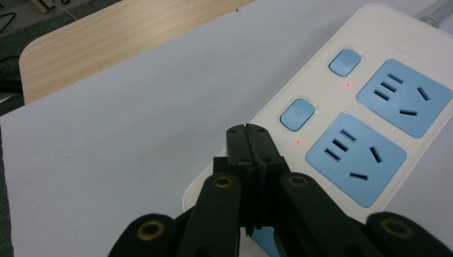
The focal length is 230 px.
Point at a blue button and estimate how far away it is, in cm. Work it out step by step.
Location: (296, 114)
Edge pixels: (289, 107), (304, 121)
Apparent span = √((304 - 289)² + (121 - 107)²) = 21 px
Real span ≈ 1.1 cm
Distance from the camera = focal length × real span / apparent span = 230 × 1.1 / 21 = 12.0 cm
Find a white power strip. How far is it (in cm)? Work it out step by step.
Location: (369, 123)
Edge pixels: (313, 57), (428, 148)
Apparent span = √((428 - 313)² + (148 - 57)²) = 147 px
Real span ≈ 7.0 cm
Distance from the camera = focal length × real span / apparent span = 230 × 7.0 / 147 = 11.0 cm
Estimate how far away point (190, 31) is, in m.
0.186
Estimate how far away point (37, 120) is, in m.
0.169
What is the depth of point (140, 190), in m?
0.142
